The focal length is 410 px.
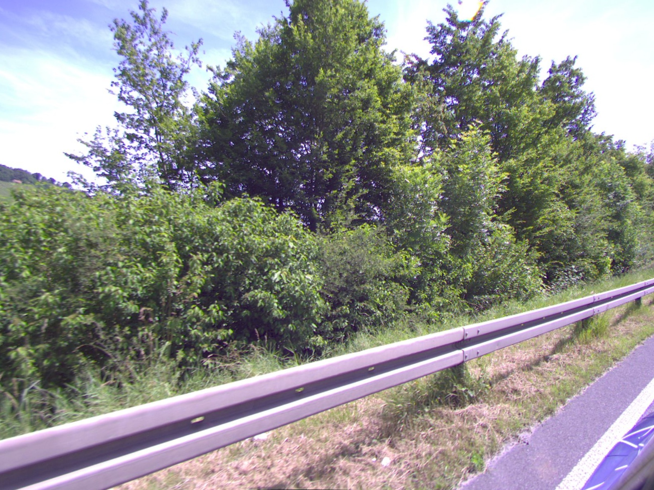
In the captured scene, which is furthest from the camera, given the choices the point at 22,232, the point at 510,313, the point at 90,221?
the point at 510,313

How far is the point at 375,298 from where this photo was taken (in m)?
6.80

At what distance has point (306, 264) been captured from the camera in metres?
5.92

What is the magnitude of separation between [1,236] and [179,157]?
6.38 meters

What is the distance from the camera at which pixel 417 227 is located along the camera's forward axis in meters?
8.72

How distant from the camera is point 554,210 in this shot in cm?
1457

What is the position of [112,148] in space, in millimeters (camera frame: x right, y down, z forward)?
(-5518, -2378, 10123)

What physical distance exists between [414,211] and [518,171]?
7048 millimetres

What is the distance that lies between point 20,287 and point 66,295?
1.34 ft

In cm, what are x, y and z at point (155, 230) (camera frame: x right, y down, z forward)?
(-191, -16, 443)

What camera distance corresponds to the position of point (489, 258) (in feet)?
29.9

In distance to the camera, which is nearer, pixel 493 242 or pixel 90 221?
pixel 90 221

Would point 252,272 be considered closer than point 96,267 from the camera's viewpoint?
No

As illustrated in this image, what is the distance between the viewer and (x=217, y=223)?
5.00 m

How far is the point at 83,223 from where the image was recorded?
4.07 meters

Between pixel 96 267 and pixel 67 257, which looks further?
pixel 96 267

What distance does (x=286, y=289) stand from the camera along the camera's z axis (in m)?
5.49

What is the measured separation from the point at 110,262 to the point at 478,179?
8.98 metres

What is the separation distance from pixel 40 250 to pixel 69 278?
0.78 m

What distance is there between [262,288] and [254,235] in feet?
2.42

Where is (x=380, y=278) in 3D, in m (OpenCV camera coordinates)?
(1.00, 0.60, 7.71)

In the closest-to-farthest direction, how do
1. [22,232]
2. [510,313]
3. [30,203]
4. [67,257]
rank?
[67,257]
[22,232]
[30,203]
[510,313]

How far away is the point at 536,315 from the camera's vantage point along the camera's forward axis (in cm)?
886
